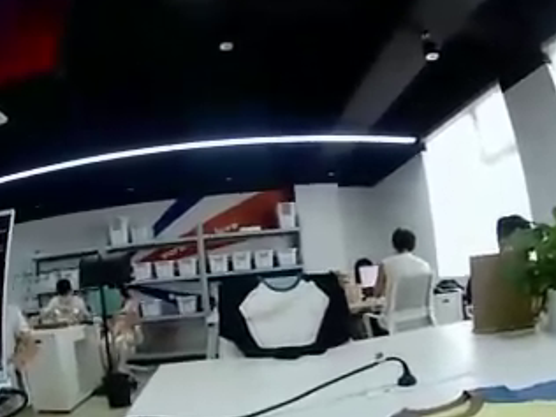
Please determine how far apart point (284, 206) and point (90, 210) are. (in m) Just the number.

3.03

Which one's further back, point (460, 194) or point (426, 292)?

point (460, 194)

Range to point (284, 206), in m? Just the number.

5.52

Under 0.7 m from the camera, point (23, 354)? Answer yes or no.

No

Which object, point (456, 143) or point (90, 210), has more distance to the camera?

point (90, 210)

I need to know if point (549, 319) is closer than 1.6 m to the camera. Answer yes or no.

Yes

